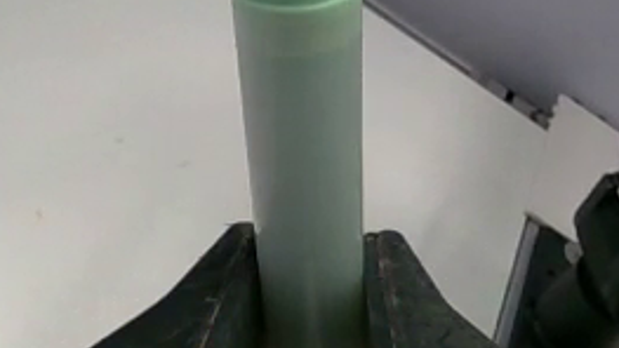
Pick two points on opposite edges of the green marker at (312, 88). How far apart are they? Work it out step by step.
True size ≈ 1.4 cm
Opposite edges: (244, 89), (361, 88)
Size in the image = √((361 − 244)² + (89 − 88)²) = 117 px
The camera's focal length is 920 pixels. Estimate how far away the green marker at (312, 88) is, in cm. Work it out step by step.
Distance = focal length × true size / size in the image = 920 × 1.4 / 117 = 11.0 cm
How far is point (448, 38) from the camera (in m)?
0.90
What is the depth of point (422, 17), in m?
0.89
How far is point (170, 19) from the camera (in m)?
0.69
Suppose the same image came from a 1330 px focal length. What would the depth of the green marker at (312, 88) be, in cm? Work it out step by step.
Distance = focal length × true size / size in the image = 1330 × 1.4 / 117 = 15.9 cm
